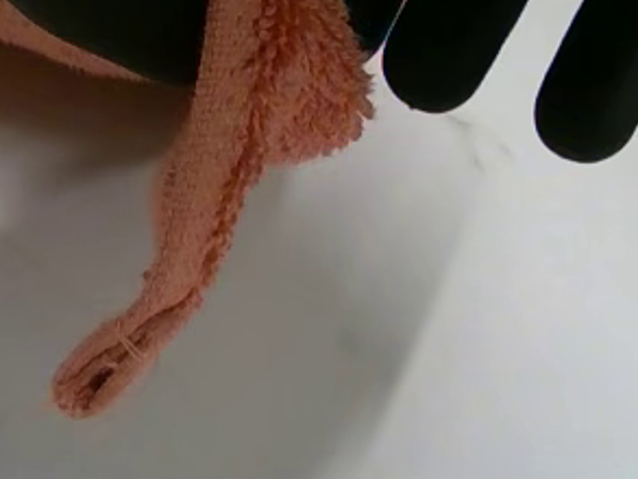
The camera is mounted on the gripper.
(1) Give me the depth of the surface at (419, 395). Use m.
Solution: It's about 0.221 meters away.
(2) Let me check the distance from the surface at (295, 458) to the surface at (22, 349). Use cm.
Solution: About 6.2 centimeters.
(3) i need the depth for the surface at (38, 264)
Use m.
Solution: I'd estimate 0.186 meters.
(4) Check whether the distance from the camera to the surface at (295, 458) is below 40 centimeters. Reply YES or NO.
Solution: YES
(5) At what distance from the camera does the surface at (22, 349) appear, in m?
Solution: It's about 0.174 meters away.
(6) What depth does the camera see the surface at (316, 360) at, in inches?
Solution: Its depth is about 8.3 inches.
